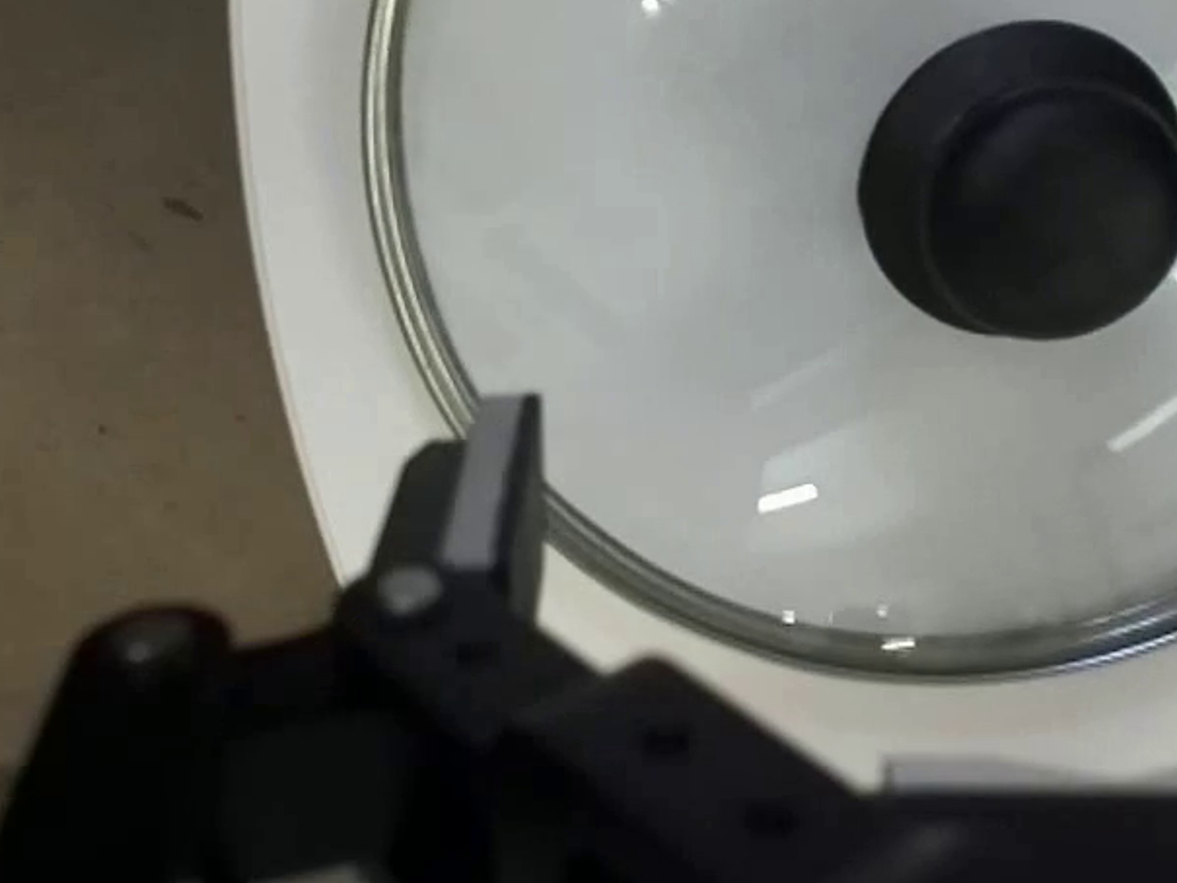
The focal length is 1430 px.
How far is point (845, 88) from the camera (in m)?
0.297
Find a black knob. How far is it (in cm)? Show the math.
Pixel: (1024, 193)
Edge pixels: (1024, 22), (1024, 337)
Size in the image = 337 - 22 = 315 px
Real size: about 5.6 cm
Distance from the camera = focal length * real size / size in the image = 1430 * 5.6 / 315 = 25.4 cm
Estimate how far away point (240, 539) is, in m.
1.234
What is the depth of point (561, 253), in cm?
30.7
